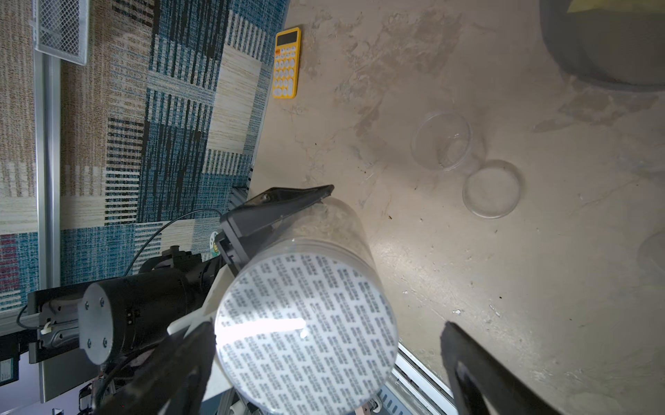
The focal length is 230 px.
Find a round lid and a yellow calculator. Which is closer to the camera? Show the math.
Round lid: at (490, 193), depth ~ 32.4 cm
Yellow calculator: at (287, 44), depth ~ 55.2 cm
Depths: 32.4 < 55.2
Closer to the camera: round lid
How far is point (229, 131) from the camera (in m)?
0.682
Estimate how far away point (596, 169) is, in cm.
26.0
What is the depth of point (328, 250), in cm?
10.2
